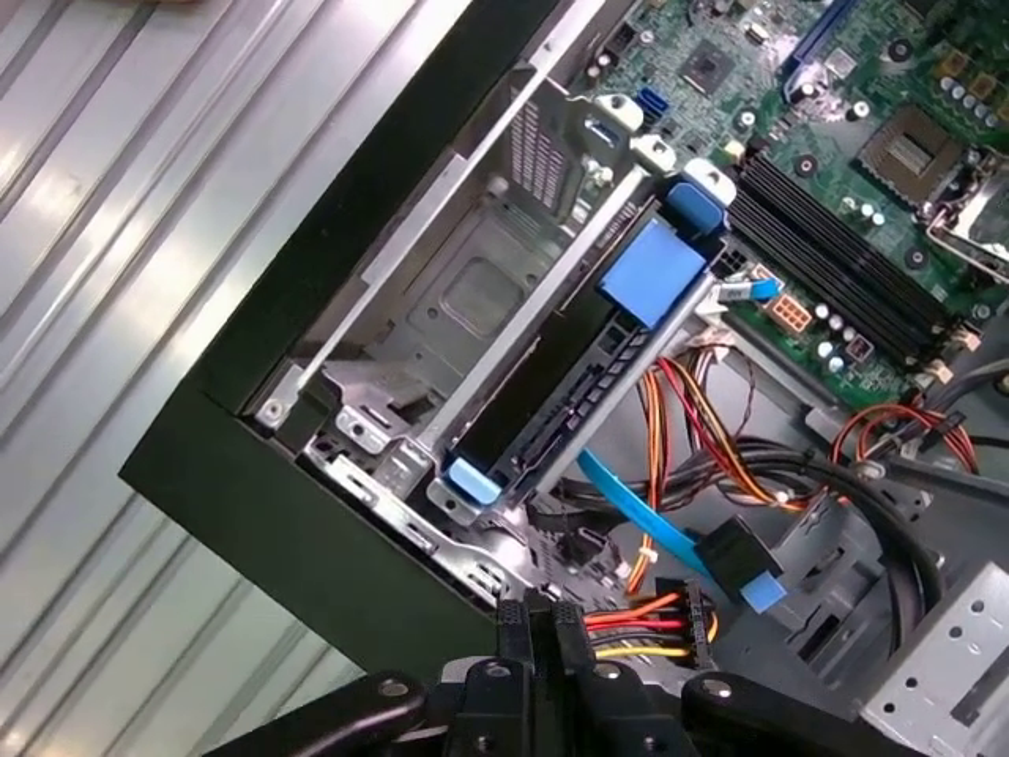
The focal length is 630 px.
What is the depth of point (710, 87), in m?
0.322
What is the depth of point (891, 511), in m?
0.262
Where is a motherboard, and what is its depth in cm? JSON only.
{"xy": [856, 117], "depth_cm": 31.9}
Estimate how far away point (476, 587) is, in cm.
18.3
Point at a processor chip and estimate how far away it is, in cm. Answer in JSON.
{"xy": [912, 153], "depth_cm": 32.2}
